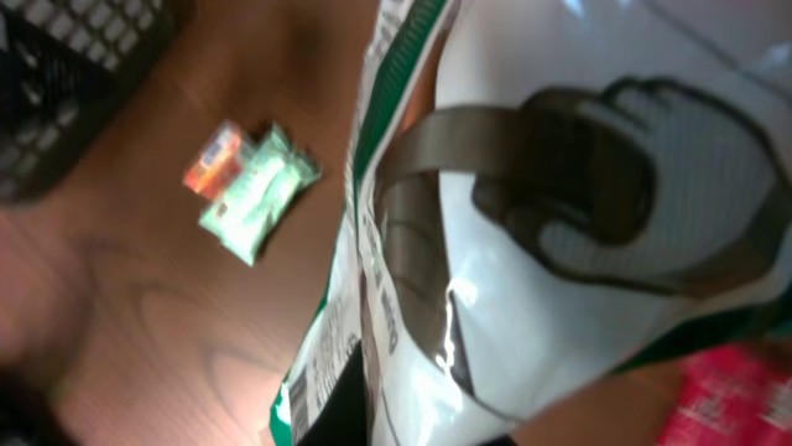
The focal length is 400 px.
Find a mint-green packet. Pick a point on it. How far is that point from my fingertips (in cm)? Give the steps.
Where the fingertips would meet: at (391, 368), depth ~ 9.5 cm
Mint-green packet: at (243, 216), depth ~ 42.8 cm
Ahead = object depth - fingertip depth = 42.8 - 9.5 = 33.3 cm
Right of the fingertips ~ -15.9 cm
Down from the fingertips ~ -4.0 cm
Straight-line distance = sqrt(ahead**2 + right**2 + down**2) = sqrt(33.3**2 + (-15.9)**2 + (-4.0)**2) = 37.1 cm
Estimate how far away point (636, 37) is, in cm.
6.1
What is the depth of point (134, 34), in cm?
46.7
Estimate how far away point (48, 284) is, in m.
0.469
